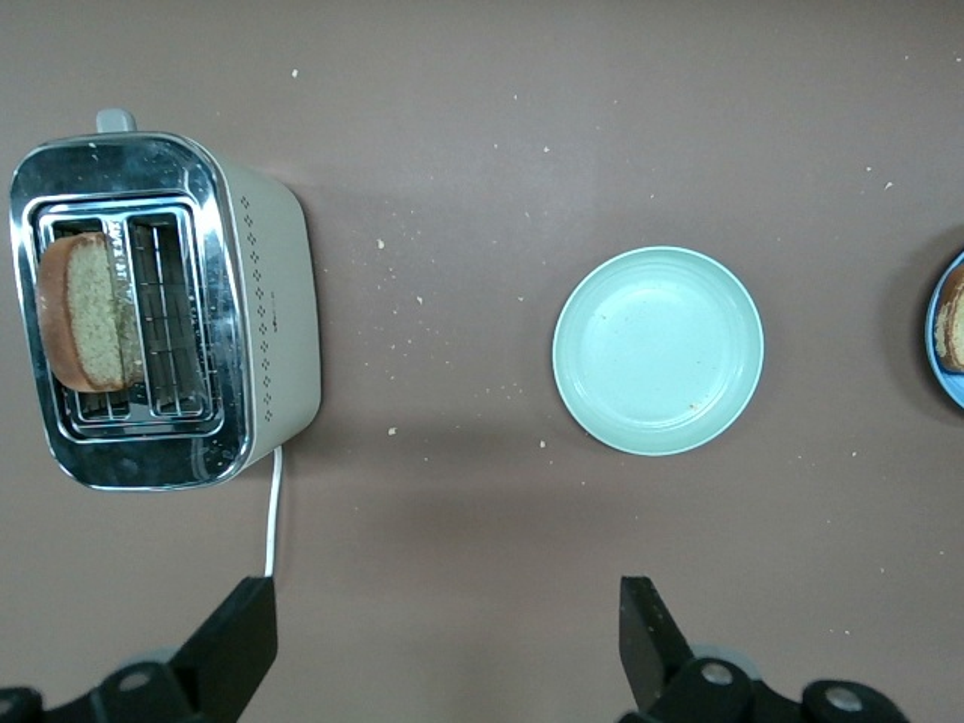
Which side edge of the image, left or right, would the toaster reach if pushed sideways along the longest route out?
right
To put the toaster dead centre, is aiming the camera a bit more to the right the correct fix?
no
